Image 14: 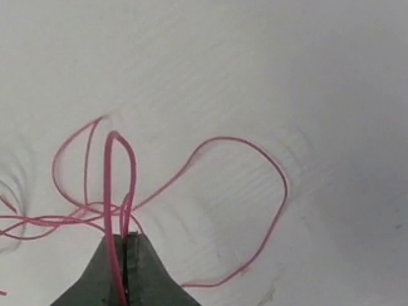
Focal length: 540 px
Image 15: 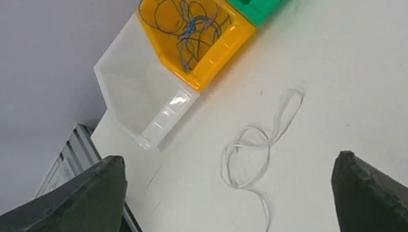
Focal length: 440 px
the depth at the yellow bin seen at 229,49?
~57.9 centimeters

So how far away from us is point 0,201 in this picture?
~89.8 centimeters

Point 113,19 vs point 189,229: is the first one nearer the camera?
no

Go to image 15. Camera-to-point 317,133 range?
~49.2 centimeters

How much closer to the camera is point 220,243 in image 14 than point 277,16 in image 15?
32.4 centimeters

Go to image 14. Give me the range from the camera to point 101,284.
~10.1 centimeters

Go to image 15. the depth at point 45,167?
~90.2 centimeters

